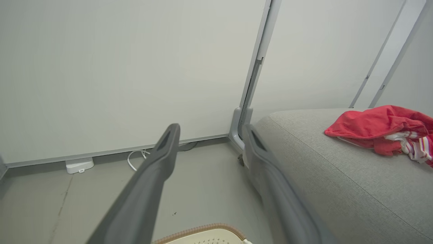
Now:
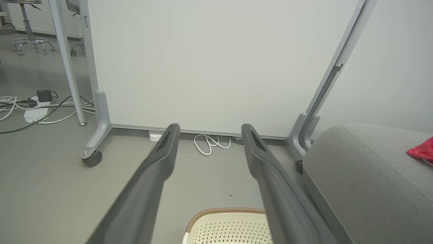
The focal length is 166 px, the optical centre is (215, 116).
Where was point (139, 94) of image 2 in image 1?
[34, 120]
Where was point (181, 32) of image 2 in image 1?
[74, 35]
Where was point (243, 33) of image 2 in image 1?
[155, 32]
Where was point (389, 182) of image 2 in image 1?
[313, 165]
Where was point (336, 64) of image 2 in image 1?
[257, 58]
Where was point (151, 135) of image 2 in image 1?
[68, 165]
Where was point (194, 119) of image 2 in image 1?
[119, 136]
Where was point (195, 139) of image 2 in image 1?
[128, 158]
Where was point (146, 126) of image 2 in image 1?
[59, 157]
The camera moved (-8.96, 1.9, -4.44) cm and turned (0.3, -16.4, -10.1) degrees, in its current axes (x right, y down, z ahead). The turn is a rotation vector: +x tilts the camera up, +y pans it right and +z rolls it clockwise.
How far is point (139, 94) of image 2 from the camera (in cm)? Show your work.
Match in image 1: (34, 120)
Lens distortion: too large to triangulate
Estimated depth ≈ 69.4 cm
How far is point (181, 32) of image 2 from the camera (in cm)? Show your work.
Match in image 1: (74, 35)
Lens distortion: too large to triangulate
Estimated depth ≈ 59.0 cm
